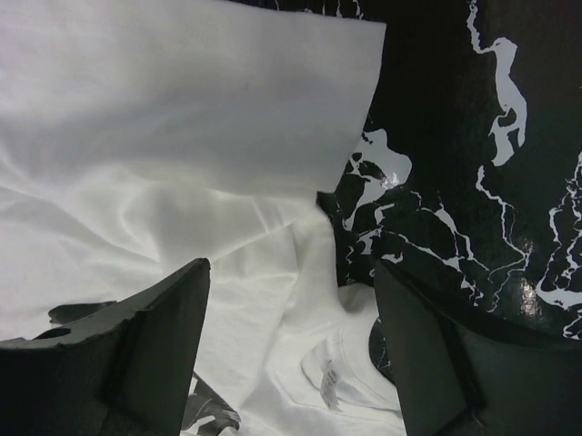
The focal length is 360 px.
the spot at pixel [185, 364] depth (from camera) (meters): 0.12
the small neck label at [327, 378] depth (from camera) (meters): 0.26
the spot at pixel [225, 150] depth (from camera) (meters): 0.15
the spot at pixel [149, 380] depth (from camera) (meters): 0.09
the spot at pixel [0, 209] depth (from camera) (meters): 0.19
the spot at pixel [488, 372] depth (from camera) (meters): 0.06
